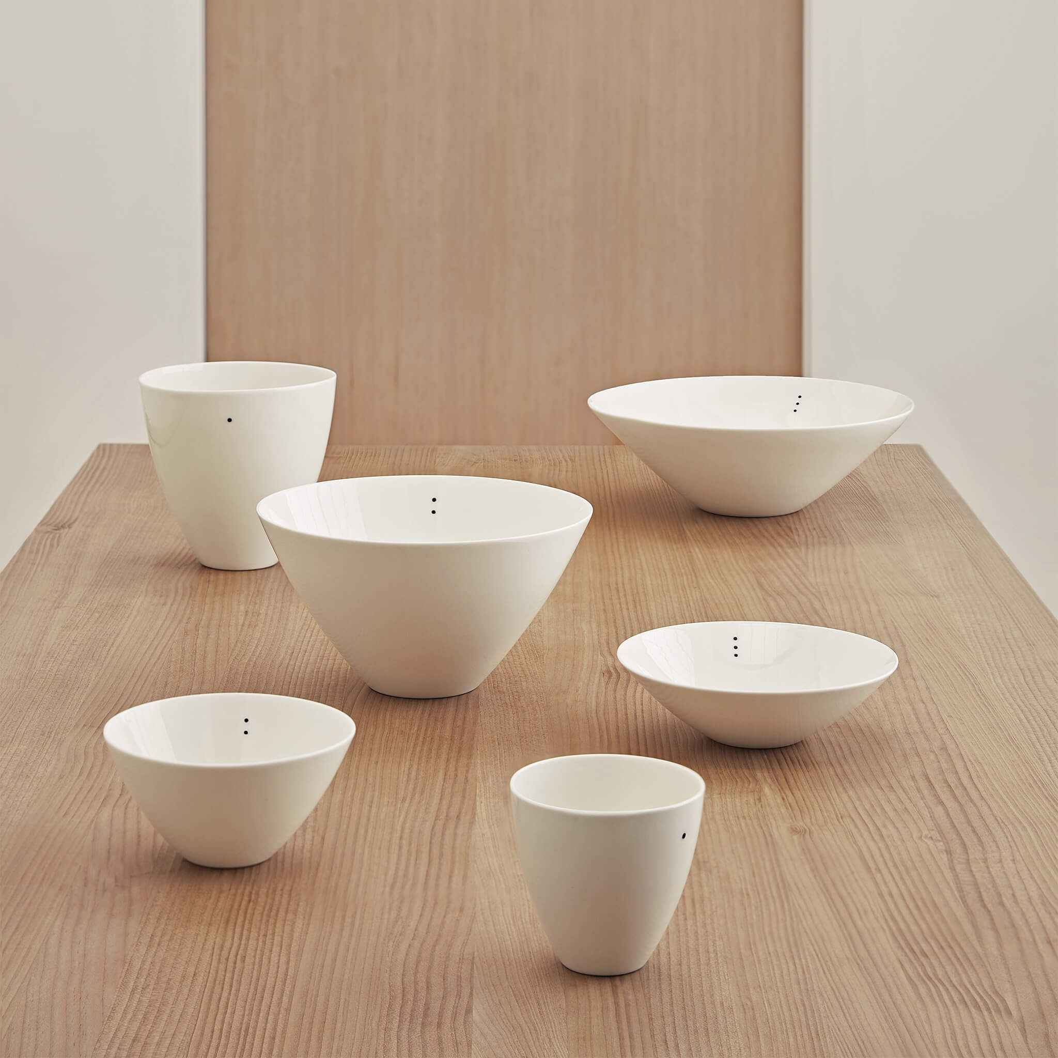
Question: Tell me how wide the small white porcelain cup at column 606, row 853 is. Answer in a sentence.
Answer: My estimate is 8.1 cm.

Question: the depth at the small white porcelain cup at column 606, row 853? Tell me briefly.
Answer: Looks like 89.0 cm.

